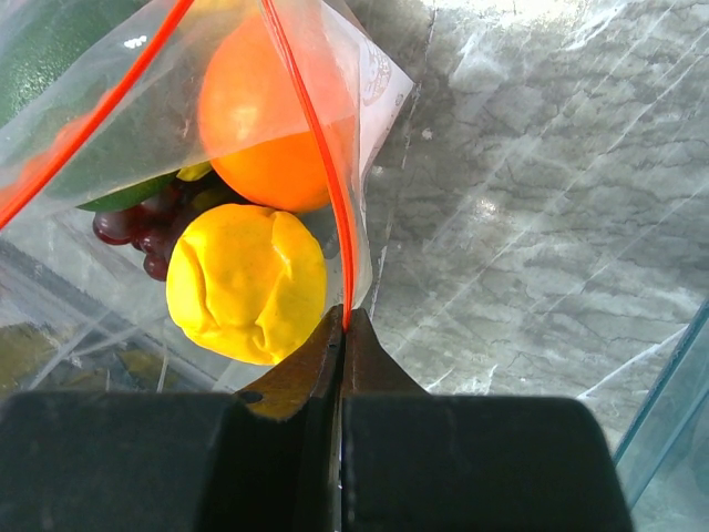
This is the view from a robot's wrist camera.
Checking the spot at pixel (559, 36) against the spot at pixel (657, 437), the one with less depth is the spot at pixel (657, 437).
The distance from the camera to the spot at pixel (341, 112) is 15.8 cm.
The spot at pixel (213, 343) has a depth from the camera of 15.6 cm.
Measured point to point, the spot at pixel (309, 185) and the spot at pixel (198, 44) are 6.9 cm apart.
